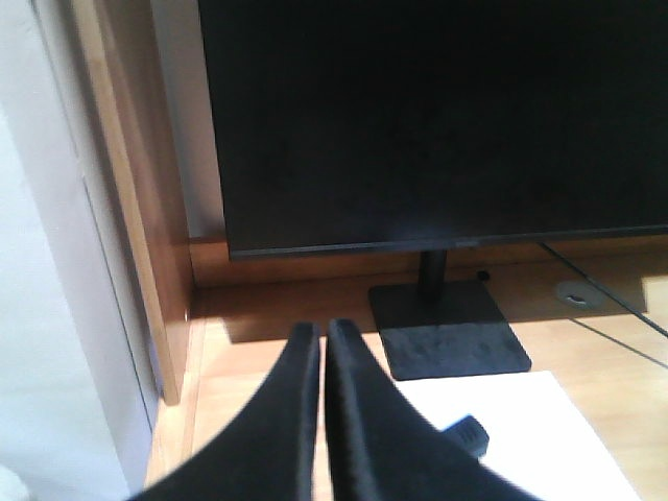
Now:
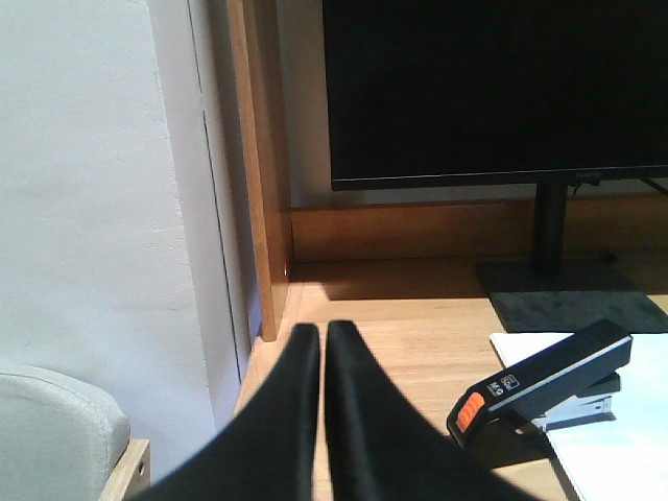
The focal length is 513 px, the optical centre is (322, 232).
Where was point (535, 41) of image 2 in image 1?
[423, 128]
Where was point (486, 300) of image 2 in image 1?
[377, 336]
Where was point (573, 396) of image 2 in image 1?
hidden
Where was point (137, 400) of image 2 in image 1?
[40, 463]
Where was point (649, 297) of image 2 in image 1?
[512, 329]
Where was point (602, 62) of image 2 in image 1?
[482, 147]
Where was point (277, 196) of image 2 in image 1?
[171, 255]
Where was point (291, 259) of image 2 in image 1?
[192, 291]
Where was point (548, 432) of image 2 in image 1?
out of view
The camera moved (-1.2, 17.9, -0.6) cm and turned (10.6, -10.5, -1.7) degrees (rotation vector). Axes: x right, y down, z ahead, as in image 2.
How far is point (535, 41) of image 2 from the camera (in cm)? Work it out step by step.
Match in image 1: (423, 128)
Lens distortion: small
With the camera's turn undone = (423, 128) rotated by (-10.6, 10.5, 1.7) degrees = (524, 226)
Parallax in y = 226 - 41 = 185 px
Pixels from centre = 226 - 232 = -6 px
Depth = (focal length * move down - pixels from centre * move ahead) / parallax = (513 * 17.9 - (-6) * (-0.6)) / 185 = (9182.7 - 3.6) / 185 = 9179.1 / 185 = 49.6 cm
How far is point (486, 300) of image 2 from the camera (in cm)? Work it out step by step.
Match in image 1: (377, 336)
Lens distortion: small
With the camera's turn undone = (377, 336) rotated by (-10.6, 10.5, 1.7) degrees = (477, 450)
Parallax in y = 450 - 300 = 150 px
Pixels from centre = 450 - 232 = 218 px
Depth = (focal length * move down - pixels from centre * move ahead) / parallax = (513 * 17.9 - 218 * (-0.6)) / 150 = (9182.7 - (-130.8)) / 150 = 9313.5 / 150 = 62.1 cm
